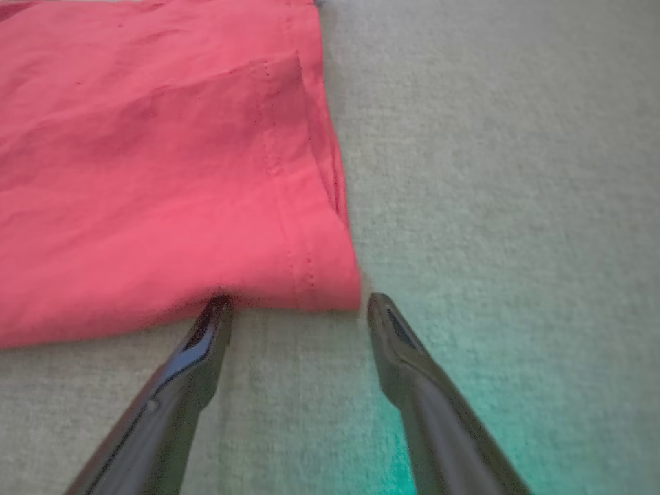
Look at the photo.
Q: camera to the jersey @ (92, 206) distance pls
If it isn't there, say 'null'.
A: about 117 millimetres
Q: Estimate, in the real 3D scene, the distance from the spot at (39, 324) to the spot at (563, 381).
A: about 156 millimetres
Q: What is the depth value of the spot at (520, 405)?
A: about 94 millimetres
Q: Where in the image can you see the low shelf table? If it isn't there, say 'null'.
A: null
